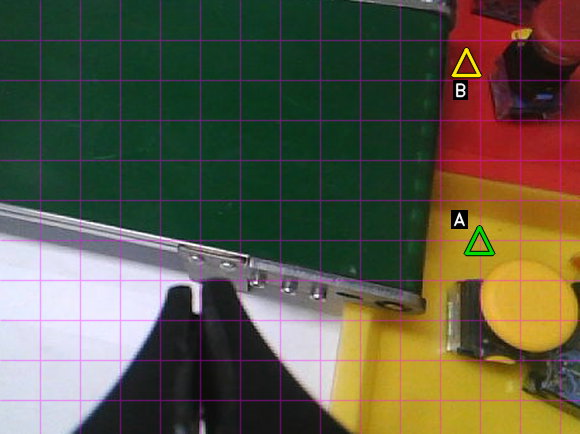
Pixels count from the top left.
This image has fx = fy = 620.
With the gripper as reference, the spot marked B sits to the right.
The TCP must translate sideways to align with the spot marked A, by 15.5 centimetres right.
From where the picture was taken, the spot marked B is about 38.7 centimetres away.
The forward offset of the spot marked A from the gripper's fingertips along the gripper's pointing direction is 20.8 centimetres.
